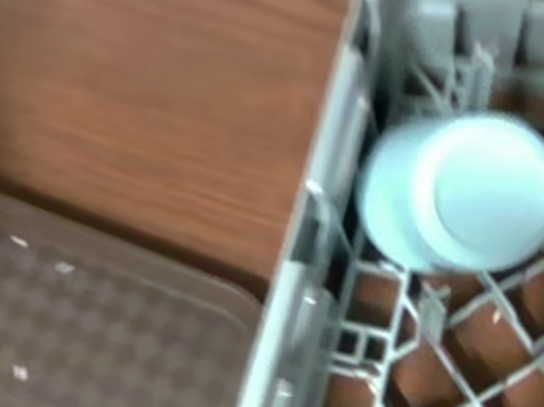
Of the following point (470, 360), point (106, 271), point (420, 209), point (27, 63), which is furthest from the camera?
point (27, 63)

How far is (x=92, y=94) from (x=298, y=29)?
13.4 cm

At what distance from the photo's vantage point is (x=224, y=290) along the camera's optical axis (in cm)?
35.3

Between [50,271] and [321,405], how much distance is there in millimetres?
172

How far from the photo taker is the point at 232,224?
37.5 cm

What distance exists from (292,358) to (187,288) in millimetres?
103

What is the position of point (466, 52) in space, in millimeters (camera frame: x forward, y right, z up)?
(361, 106, 82)

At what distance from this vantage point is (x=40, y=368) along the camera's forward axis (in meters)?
0.36

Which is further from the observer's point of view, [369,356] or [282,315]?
[369,356]

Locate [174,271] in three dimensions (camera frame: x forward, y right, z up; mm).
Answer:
(364, -52, -37)

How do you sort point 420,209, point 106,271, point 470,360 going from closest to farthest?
point 420,209 → point 470,360 → point 106,271

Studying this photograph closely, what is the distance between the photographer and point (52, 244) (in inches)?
15.24

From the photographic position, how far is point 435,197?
0.24 m

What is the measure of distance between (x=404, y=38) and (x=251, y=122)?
103 millimetres

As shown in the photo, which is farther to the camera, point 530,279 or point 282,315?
point 530,279

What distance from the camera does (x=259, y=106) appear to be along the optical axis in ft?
1.31

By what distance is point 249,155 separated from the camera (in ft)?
1.28

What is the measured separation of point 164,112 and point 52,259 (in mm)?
108

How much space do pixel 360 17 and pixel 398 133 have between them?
0.05 metres

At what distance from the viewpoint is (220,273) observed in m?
0.36

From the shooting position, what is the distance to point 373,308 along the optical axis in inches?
13.04

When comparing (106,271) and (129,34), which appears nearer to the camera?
(106,271)

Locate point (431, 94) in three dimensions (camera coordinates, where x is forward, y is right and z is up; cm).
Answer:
(36.3, 8.7, 5.9)
